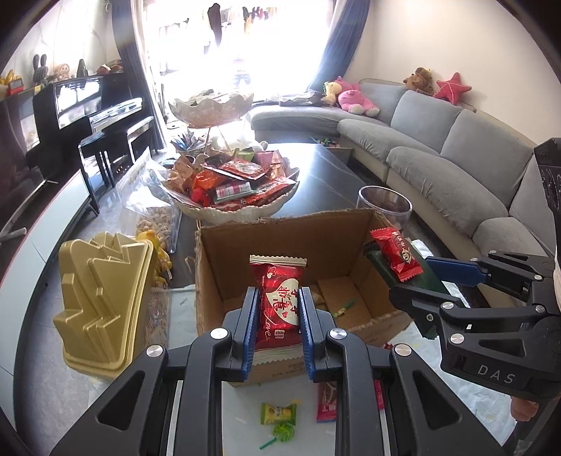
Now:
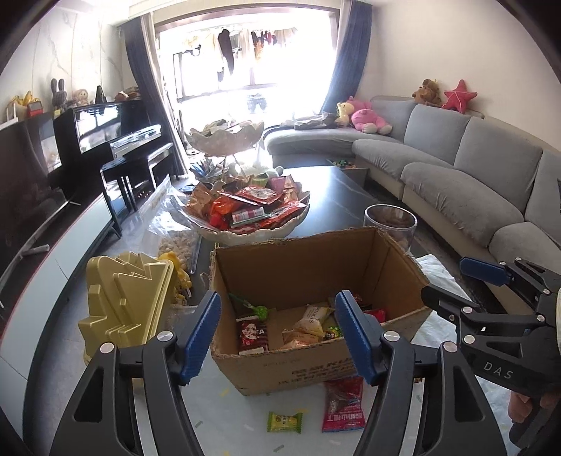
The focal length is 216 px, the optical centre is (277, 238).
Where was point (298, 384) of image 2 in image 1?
[291, 374]
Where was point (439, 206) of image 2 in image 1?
[425, 191]
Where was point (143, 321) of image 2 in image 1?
[123, 312]
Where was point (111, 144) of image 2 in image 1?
[90, 118]
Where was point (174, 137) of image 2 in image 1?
[155, 111]
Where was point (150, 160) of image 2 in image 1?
[129, 134]
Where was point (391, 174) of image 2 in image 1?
[376, 156]
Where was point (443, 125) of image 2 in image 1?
[432, 113]
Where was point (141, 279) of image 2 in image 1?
[118, 263]
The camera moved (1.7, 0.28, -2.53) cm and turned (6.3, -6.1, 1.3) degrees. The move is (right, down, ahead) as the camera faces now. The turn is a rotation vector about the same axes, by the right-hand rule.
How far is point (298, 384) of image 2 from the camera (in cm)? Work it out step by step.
In image 1: (291, 374)
Lens distortion: too large to triangulate
Estimated depth ≈ 22.9 cm
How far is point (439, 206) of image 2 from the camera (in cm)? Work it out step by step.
In image 1: (425, 191)
Lens distortion: too large to triangulate
Estimated depth ≈ 83.1 cm
